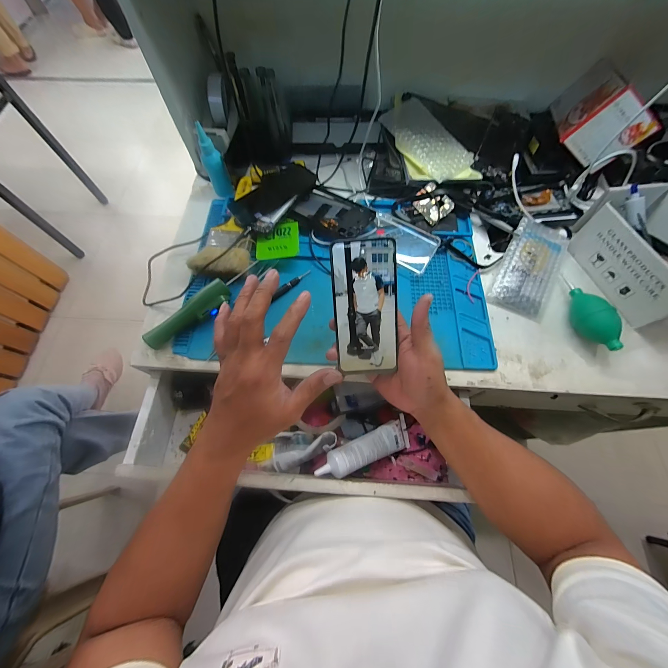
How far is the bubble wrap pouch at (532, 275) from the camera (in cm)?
47.4
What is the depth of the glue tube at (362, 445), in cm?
42.9
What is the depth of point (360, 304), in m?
0.337
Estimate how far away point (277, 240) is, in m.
0.478
